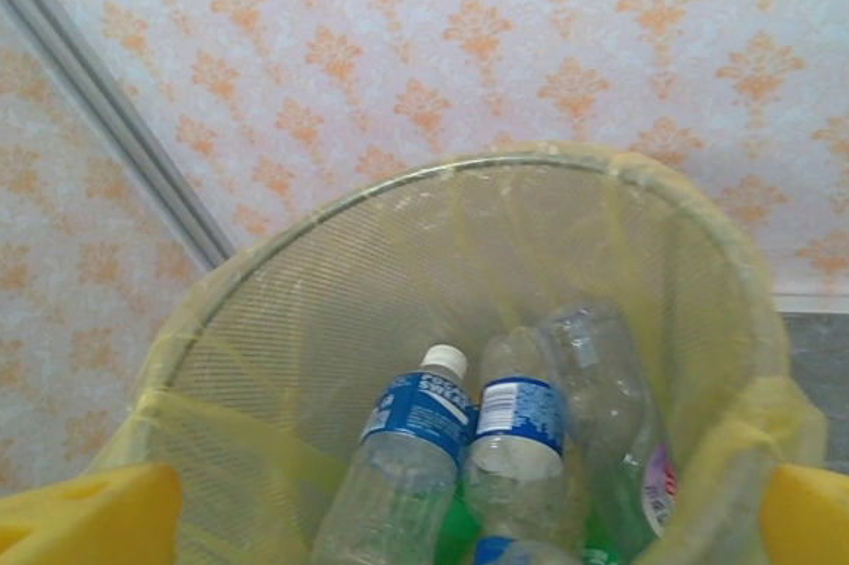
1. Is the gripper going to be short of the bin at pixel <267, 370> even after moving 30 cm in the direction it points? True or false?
False.
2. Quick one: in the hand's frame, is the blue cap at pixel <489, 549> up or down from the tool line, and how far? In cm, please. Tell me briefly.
The gripper should go 18.3 cm down.
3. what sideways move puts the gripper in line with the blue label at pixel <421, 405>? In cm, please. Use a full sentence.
The lateral offset of the blue label at pixel <421, 405> from the gripper fingertips is 2.9 cm to the left.
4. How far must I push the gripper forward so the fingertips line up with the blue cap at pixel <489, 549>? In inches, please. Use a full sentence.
To be level with the blue cap at pixel <489, 549>, the gripper must still advance 5.3 in.
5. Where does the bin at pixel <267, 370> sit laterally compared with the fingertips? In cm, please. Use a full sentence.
Seen from the wrist camera, the bin at pixel <267, 370> is offset from the fingertips by 11.2 cm to the left.
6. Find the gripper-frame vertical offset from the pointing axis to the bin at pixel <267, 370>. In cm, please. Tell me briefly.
The gripper should go 11.1 cm down.
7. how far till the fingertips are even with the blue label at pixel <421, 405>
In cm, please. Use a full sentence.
Measured along the approach axis, the fingertips are short of the blue label at pixel <421, 405> by 20.2 cm.
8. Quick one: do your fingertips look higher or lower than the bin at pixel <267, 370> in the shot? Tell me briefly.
In the shot, the fingertips appear lower than the bin at pixel <267, 370>.
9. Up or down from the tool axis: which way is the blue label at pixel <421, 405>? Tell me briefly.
Go down.
